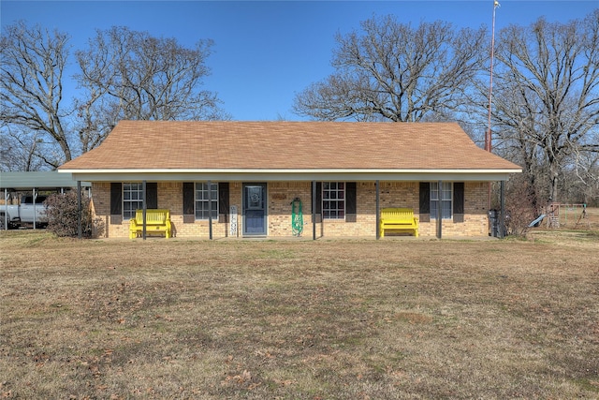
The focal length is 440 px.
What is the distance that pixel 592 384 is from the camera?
393 cm

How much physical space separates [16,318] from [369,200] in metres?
12.6

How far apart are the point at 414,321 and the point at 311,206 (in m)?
10.9

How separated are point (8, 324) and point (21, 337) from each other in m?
0.64

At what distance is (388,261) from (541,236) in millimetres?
10676

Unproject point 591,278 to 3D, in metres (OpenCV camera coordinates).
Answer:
(5.67, 1.53, 8.63)

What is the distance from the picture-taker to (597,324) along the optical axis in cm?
562

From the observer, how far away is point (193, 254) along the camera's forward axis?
11.9 m

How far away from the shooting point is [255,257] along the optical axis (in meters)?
11.4

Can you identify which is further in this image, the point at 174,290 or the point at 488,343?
the point at 174,290

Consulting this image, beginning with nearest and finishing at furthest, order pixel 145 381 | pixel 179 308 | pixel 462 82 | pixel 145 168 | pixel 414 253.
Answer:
pixel 145 381 < pixel 179 308 < pixel 414 253 < pixel 145 168 < pixel 462 82

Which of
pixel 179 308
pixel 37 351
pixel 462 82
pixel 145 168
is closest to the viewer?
pixel 37 351

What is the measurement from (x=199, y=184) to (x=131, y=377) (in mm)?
12601

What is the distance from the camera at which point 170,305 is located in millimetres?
6480

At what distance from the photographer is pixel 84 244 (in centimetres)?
1415

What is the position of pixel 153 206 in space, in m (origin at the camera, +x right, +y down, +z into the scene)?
(-5.29, 0.24, 16.03)

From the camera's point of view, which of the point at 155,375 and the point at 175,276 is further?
the point at 175,276

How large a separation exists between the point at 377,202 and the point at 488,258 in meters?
4.75

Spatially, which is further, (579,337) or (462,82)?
(462,82)

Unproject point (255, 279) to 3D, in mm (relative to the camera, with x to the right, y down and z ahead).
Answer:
(-844, 1510, 8430)

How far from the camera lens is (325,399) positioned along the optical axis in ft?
11.9

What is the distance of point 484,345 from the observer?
4875 mm

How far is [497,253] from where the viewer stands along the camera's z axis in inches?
484
